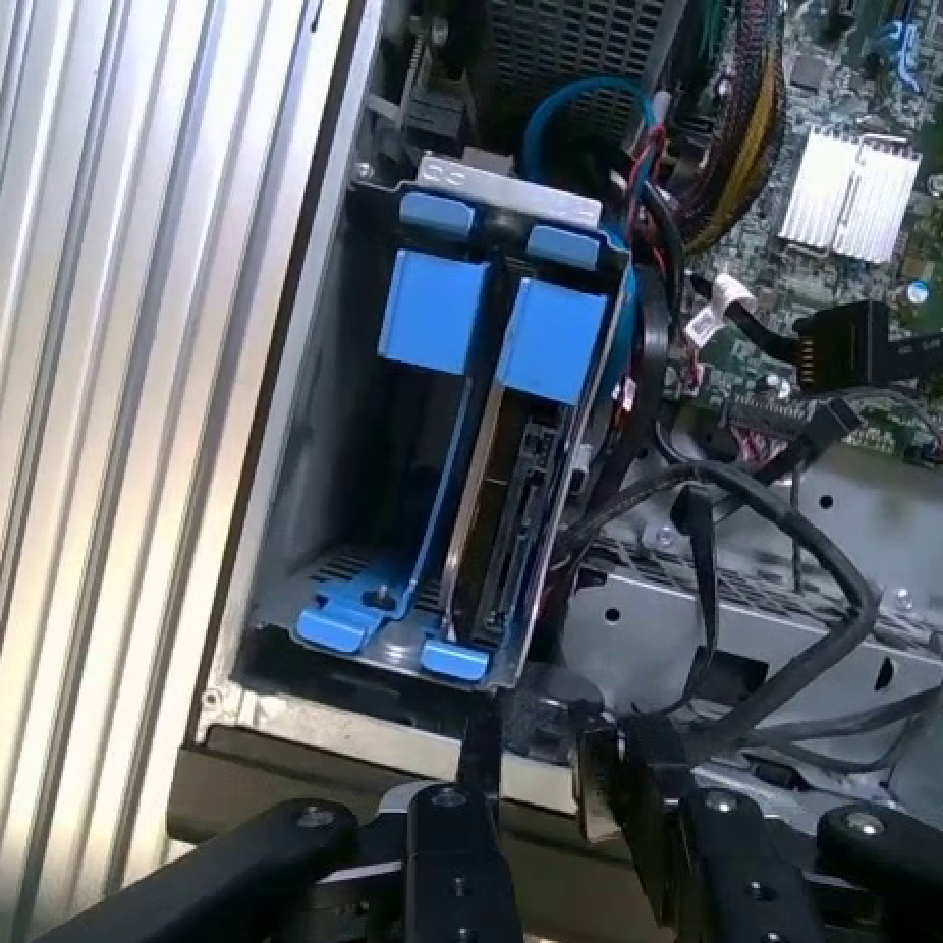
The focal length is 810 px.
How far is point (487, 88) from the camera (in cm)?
24.6
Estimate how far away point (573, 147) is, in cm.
25.9
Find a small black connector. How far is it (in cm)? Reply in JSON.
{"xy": [846, 337], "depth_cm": 12.7}
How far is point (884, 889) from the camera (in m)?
0.103
